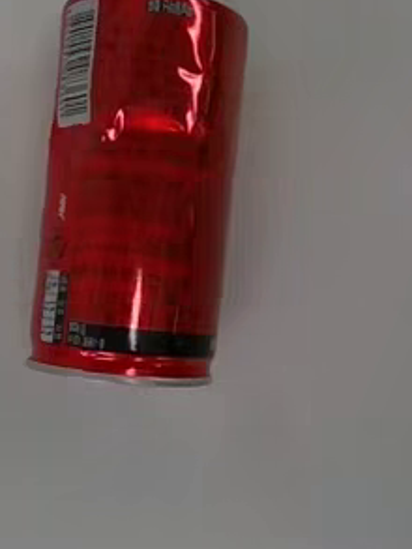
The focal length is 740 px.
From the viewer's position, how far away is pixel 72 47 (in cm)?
18.8

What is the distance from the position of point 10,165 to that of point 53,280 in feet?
0.205

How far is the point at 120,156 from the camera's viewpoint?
183 mm

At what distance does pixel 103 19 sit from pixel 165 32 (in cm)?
1.6

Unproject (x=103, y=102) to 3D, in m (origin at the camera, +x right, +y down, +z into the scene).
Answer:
(-0.025, -0.043, 0.184)

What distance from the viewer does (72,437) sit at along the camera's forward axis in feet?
0.750

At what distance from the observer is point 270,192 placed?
23.2 cm

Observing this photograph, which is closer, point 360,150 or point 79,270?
point 79,270

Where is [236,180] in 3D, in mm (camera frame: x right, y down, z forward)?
(9, -29, 233)

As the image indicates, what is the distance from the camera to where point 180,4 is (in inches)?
7.22

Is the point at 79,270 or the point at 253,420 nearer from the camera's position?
the point at 79,270

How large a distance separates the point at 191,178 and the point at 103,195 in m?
0.023

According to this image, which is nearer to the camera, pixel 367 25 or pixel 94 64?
pixel 94 64

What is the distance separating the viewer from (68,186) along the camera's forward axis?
0.611 feet

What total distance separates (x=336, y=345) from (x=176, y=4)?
0.111m

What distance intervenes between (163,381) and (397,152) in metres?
0.105

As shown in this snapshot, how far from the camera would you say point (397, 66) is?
23.4 centimetres

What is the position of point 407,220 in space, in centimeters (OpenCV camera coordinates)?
(6.2, -1.7, 23.1)

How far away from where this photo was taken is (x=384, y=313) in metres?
0.230

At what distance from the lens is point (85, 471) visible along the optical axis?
22.8 cm

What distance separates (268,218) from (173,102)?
0.060 m
